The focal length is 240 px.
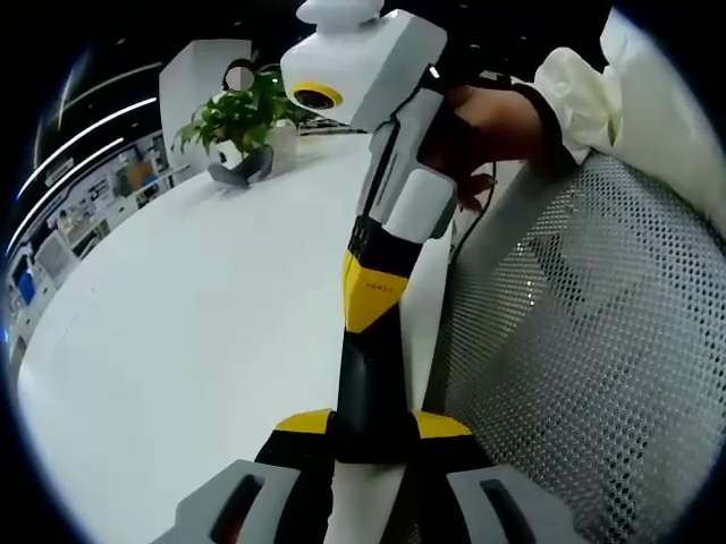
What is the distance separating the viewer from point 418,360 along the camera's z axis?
0.508ft

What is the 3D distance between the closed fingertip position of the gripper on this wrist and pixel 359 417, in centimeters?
2.5

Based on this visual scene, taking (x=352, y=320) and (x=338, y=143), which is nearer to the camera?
(x=352, y=320)

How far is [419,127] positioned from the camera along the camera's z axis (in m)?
0.079

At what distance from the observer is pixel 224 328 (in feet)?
0.571

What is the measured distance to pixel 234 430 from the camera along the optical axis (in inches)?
4.48

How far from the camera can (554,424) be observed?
0.238 ft

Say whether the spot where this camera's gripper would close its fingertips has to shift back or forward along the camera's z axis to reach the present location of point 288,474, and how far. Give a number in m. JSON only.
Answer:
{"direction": "back", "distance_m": 0.069}

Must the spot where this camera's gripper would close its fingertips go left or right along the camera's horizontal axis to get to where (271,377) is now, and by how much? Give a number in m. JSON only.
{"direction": "left", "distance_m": 0.067}

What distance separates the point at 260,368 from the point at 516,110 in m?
0.234

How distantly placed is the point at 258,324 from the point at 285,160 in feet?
1.763

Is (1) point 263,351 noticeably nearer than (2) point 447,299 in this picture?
Yes

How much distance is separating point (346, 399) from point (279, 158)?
2.025 feet

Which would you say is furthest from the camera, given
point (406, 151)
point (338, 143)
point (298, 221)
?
point (338, 143)

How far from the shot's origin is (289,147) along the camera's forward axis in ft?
1.740

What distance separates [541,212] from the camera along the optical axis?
0.126 meters

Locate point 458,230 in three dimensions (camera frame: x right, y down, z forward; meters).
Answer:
(0.099, -0.070, 0.264)

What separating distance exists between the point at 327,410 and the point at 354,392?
0.074 feet

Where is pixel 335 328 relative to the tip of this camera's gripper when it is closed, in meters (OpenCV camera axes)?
(-0.027, -0.022, 0.053)

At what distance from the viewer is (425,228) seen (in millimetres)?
95

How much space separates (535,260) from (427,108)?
0.108 m

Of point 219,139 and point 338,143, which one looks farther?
point 338,143

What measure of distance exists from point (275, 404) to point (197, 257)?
0.799ft

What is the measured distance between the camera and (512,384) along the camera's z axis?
108 mm

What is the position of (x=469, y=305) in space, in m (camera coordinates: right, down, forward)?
(0.072, 0.011, 0.173)

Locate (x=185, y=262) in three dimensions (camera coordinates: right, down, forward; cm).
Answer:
(-25.8, -3.8, 25.1)

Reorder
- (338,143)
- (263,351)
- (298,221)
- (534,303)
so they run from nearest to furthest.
(534,303)
(263,351)
(298,221)
(338,143)
